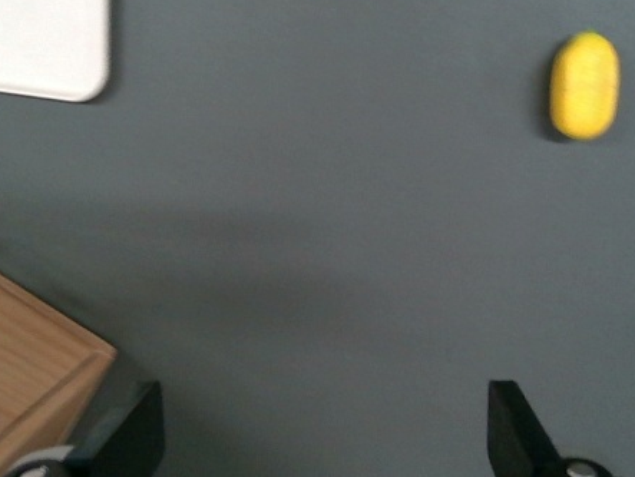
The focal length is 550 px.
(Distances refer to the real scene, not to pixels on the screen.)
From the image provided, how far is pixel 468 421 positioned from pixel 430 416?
0.039 metres

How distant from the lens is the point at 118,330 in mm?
598

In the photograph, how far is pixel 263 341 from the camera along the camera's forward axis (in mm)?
577

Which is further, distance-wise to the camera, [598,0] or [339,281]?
[339,281]

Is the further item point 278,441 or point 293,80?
point 278,441

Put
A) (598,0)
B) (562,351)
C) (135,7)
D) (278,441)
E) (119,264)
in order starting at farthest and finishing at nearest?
(278,441), (119,264), (562,351), (135,7), (598,0)

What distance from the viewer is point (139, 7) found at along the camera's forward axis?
0.491 metres

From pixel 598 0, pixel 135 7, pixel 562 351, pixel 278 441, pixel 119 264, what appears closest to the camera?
pixel 598 0

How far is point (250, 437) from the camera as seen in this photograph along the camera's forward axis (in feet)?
2.019

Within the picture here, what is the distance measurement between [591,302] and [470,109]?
0.220 metres

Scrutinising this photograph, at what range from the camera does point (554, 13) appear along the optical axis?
1.448ft

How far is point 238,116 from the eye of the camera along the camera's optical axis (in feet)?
1.670

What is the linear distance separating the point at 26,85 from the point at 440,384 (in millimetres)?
496

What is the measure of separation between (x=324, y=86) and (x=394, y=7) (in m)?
0.091

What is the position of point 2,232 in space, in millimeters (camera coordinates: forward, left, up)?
(584, 321, 7)

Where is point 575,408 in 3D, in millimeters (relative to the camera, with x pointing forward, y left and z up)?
(551, -261, -172)

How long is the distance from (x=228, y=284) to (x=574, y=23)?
1.309ft

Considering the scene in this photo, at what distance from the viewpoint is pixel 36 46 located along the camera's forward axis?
1.686ft

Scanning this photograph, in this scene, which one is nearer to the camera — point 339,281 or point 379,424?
point 339,281

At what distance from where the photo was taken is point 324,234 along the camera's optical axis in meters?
0.532

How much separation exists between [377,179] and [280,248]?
0.117 m

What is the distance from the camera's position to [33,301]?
0.590 metres

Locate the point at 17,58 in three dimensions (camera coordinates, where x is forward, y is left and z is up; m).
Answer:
(0.520, 0.279, 0.169)
